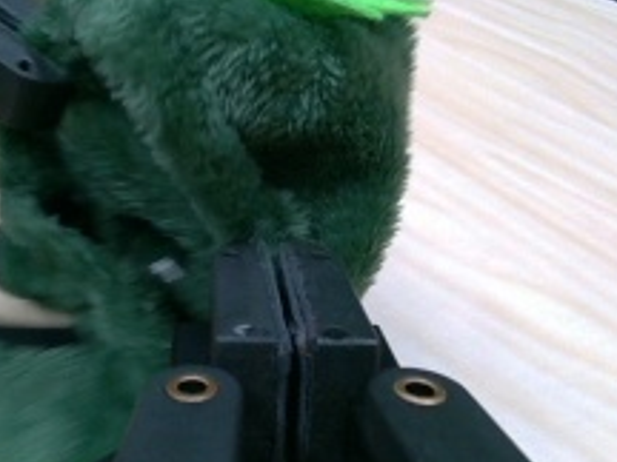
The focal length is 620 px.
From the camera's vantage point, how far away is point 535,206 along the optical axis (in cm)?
29.1

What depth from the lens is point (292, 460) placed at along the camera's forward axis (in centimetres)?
8.1

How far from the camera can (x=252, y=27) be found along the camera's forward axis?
0.099 m

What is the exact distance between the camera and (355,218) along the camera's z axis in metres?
0.128

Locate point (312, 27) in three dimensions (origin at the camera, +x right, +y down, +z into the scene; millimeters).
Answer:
(0, -33, 102)

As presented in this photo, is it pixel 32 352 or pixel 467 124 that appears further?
pixel 467 124

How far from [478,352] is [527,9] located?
0.846ft

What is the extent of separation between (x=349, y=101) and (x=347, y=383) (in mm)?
52

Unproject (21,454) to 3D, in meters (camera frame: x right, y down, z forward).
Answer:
(-0.089, 0.070, 0.180)

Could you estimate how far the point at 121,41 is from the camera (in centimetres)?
10.0

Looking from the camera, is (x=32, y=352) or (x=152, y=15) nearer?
(x=152, y=15)

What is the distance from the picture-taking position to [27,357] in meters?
0.210

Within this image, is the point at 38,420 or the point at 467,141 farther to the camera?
the point at 467,141

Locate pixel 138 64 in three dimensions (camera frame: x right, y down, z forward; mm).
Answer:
(-28, -28, 100)

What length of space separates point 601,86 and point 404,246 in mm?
167

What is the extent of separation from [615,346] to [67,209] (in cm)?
20.1

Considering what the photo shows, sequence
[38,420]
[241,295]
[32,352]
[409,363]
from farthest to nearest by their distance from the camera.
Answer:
[409,363] → [32,352] → [38,420] → [241,295]

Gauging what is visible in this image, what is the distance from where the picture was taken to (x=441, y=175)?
11.81 inches

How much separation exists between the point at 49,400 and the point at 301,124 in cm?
14.5

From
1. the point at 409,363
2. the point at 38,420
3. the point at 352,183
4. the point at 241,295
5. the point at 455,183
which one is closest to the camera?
the point at 241,295

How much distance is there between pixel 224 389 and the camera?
0.219ft

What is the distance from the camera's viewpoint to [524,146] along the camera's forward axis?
0.319 m
